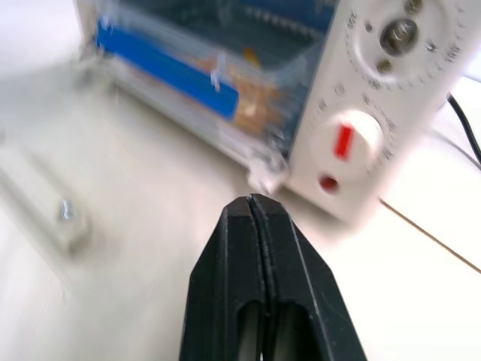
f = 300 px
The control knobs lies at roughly 16cm from the camera.
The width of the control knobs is 4cm.
